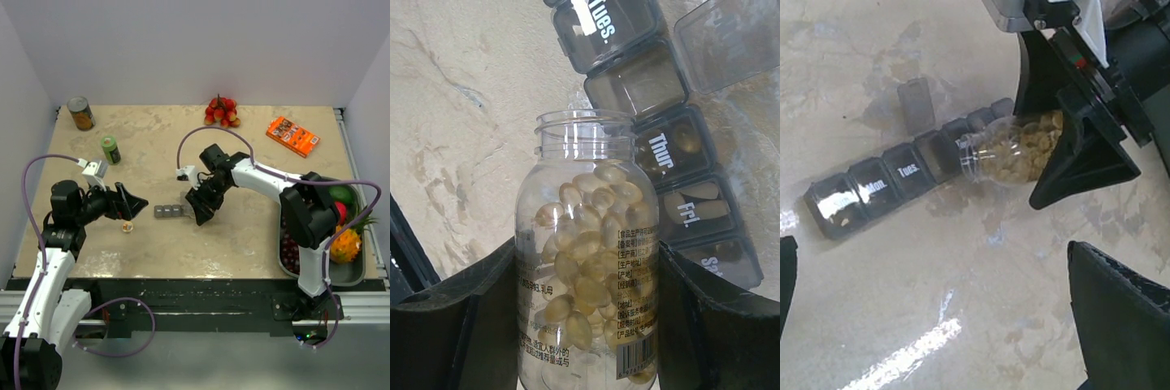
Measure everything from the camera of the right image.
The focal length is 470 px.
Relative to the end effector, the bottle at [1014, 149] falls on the right.
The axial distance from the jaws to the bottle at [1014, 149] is 15cm.
